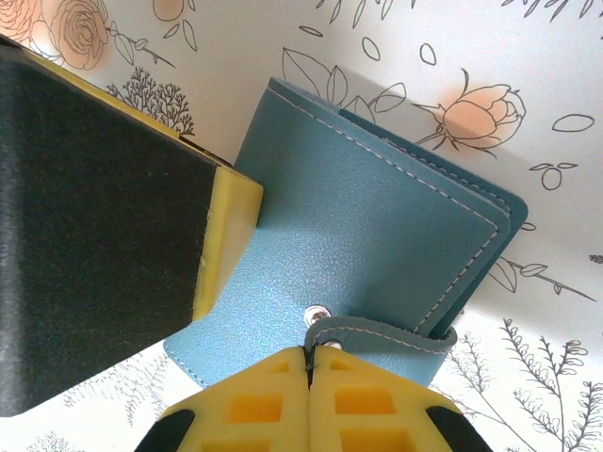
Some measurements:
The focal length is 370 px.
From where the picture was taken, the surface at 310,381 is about 7.2 centimeters away.
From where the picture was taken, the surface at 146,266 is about 6.7 centimeters away.
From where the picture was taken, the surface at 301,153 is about 10.0 centimeters away.
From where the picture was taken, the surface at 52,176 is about 5.2 centimeters away.
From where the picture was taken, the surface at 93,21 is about 13.4 centimeters away.
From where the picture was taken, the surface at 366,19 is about 10.1 centimeters away.
